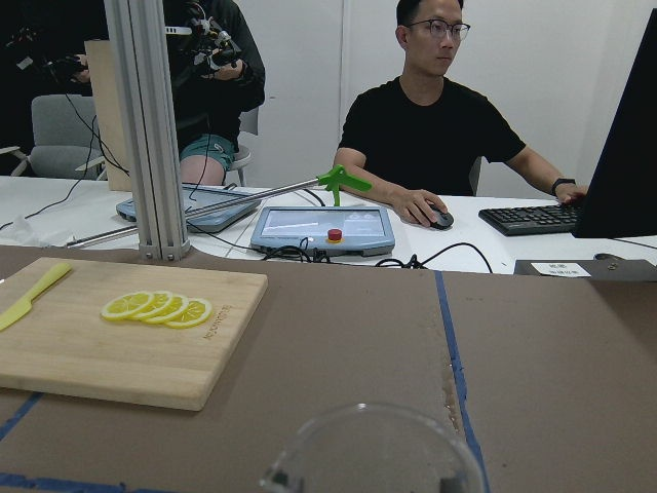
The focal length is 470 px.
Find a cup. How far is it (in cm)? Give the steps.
Pixel: (341, 466)
Opposite edges: (284, 447), (468, 447)
Apparent size = 468 − 284 = 184 px
True size ≈ 15.1 cm
Distance = focal length × true size ÷ apparent size = 470 × 15.1 ÷ 184 = 38.6 cm
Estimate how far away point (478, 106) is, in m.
1.468
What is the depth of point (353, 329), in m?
0.552
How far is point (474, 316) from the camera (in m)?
0.579
